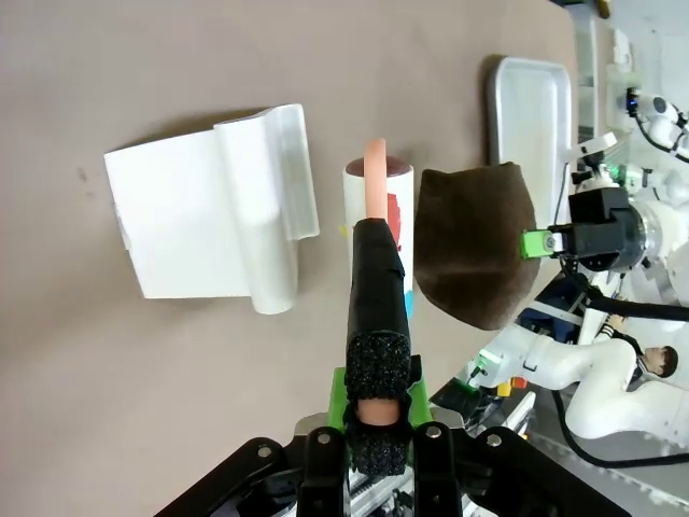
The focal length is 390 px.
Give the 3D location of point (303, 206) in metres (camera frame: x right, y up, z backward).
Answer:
(-0.040, 0.058, -0.305)

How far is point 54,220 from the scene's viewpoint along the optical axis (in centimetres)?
18.7

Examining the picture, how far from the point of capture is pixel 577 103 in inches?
27.02

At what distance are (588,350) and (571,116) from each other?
504mm

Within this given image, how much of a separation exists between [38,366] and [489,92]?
53.7 centimetres

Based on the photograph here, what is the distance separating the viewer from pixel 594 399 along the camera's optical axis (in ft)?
2.19

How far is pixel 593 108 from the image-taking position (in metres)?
1.37

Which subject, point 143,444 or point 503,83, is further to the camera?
point 503,83

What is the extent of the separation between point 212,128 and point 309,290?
0.534ft

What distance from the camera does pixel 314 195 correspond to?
0.32 meters

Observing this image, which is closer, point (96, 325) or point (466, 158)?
point (96, 325)

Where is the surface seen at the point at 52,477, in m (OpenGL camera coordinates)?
(-0.241, -0.159, -0.215)

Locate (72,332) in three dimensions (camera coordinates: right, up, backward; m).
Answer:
(-0.188, -0.035, -0.212)

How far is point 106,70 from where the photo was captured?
0.18m

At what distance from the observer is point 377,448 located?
0.11m

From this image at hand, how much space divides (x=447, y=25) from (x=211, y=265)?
36.1 cm

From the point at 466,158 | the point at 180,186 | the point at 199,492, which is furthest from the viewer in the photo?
the point at 466,158

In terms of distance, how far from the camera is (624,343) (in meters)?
0.75

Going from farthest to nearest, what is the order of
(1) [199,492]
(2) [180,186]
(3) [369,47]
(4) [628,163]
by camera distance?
(4) [628,163]
(3) [369,47]
(2) [180,186]
(1) [199,492]

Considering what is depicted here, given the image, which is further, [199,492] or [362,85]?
[362,85]

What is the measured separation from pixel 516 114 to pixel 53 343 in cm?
60.5

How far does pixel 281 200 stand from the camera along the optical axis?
0.659 ft

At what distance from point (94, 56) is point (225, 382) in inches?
10.55
